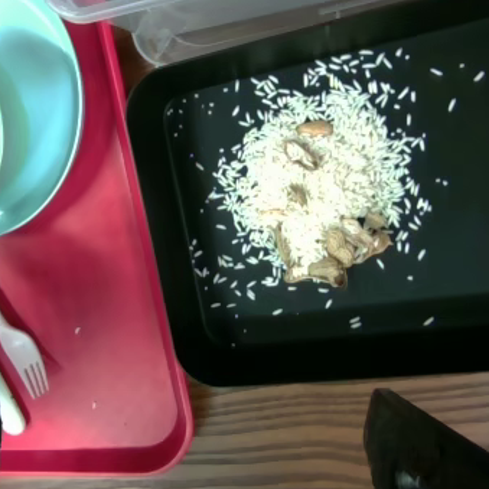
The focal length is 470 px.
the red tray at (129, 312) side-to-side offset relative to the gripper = left 3.8 centimeters
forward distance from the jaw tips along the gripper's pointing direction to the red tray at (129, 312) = 20.3 centimeters
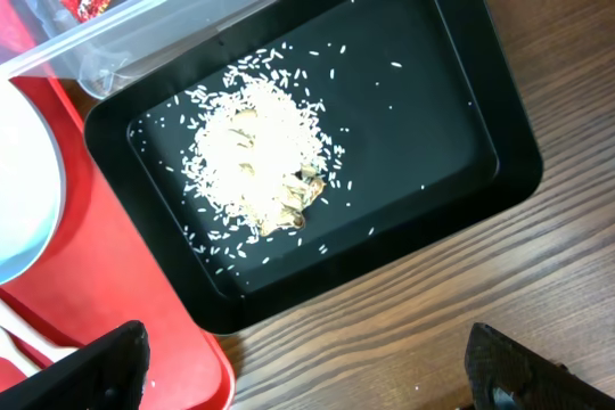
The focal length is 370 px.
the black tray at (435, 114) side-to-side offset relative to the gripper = right 9.4 centimeters
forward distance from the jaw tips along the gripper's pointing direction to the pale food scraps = 19.1 centimeters
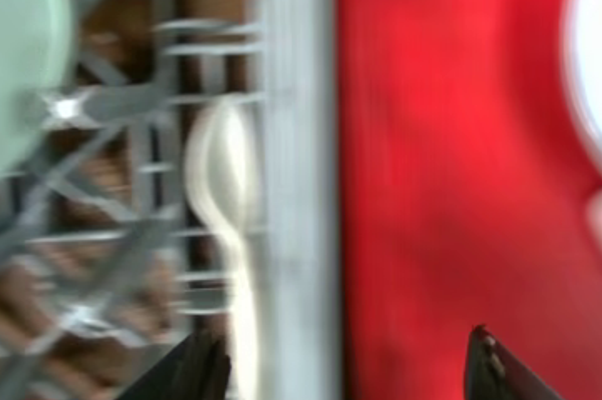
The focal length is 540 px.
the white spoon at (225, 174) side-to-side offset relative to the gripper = left 4.8 centimeters
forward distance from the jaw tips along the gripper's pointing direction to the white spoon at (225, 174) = 12.4 centimeters
